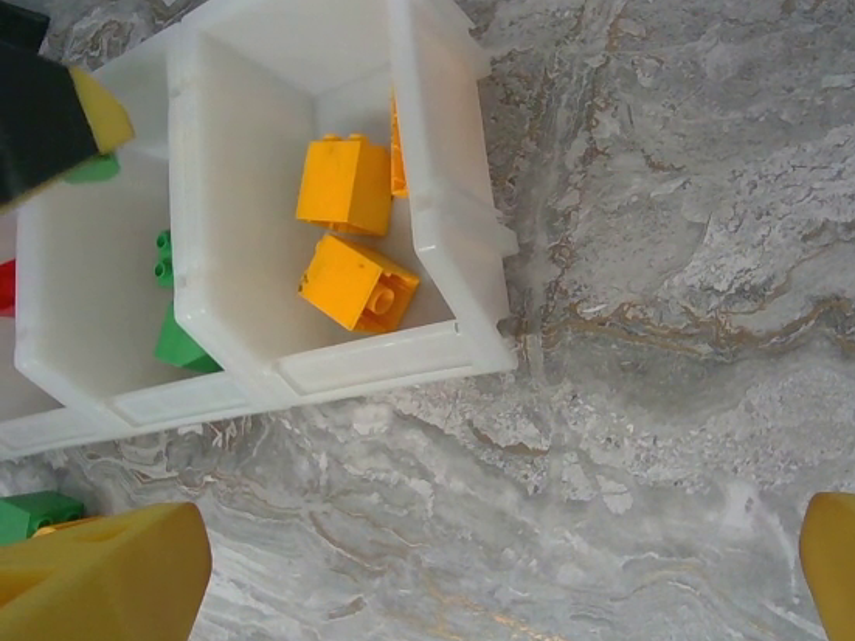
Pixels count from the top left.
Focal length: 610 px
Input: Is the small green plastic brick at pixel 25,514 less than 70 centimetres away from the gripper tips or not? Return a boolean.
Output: True
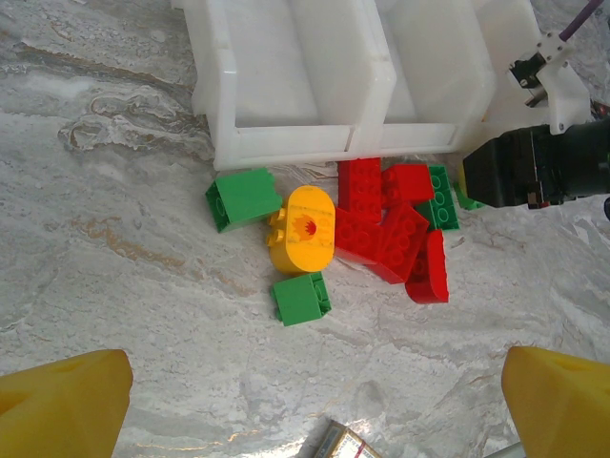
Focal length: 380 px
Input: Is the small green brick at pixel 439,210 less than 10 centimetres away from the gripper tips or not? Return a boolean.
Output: False
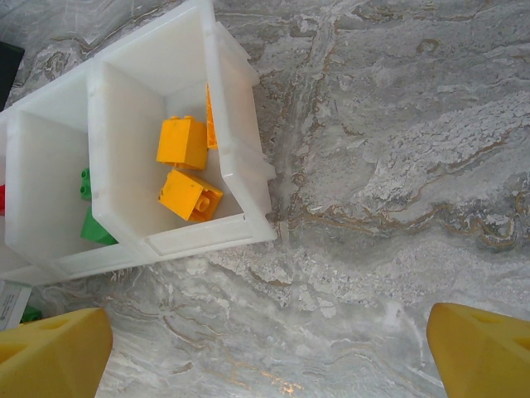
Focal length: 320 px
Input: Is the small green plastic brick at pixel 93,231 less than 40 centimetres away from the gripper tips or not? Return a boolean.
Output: True
